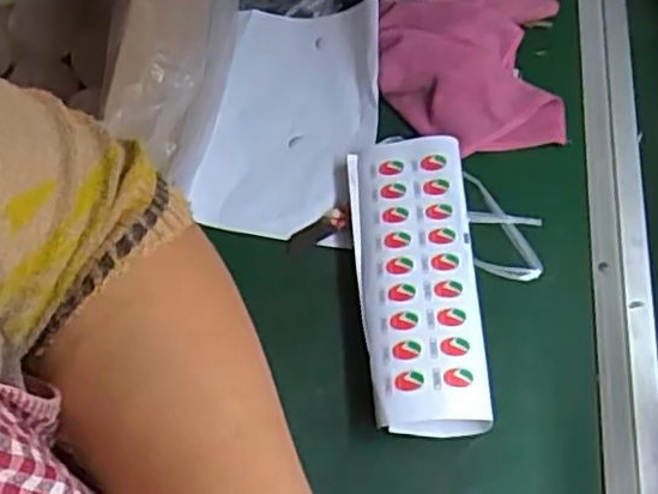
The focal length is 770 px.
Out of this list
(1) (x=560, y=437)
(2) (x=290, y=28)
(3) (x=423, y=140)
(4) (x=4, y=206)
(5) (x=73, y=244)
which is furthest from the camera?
(2) (x=290, y=28)

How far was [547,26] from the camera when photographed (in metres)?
0.685

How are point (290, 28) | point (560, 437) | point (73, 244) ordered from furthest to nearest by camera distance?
point (290, 28) → point (560, 437) → point (73, 244)

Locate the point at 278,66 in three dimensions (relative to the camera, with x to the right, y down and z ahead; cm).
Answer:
(-4.6, -16.4, 69.8)

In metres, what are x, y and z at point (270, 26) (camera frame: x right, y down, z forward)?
(-0.056, -0.208, 0.725)

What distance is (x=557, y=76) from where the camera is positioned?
658 mm

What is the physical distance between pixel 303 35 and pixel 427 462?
0.394 m

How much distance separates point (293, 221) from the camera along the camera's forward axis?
61.7cm

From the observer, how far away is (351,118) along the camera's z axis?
2.131 feet

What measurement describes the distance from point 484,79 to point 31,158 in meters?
0.443

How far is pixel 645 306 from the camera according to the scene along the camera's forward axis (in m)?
0.563

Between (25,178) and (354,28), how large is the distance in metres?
0.457

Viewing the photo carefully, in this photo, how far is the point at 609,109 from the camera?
646 millimetres

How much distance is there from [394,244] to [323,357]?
100mm

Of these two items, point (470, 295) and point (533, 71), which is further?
point (533, 71)

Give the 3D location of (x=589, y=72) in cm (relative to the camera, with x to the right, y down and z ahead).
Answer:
(22.1, -14.8, 65.8)

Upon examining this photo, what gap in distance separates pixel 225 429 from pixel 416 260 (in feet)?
1.025

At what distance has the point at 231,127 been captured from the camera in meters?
0.687

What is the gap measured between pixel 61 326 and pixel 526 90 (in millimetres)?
478

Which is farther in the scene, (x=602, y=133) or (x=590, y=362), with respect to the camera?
(x=602, y=133)

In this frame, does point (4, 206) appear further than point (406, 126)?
No

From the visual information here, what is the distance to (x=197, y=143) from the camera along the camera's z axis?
0.605m

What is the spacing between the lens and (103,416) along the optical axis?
0.921 ft
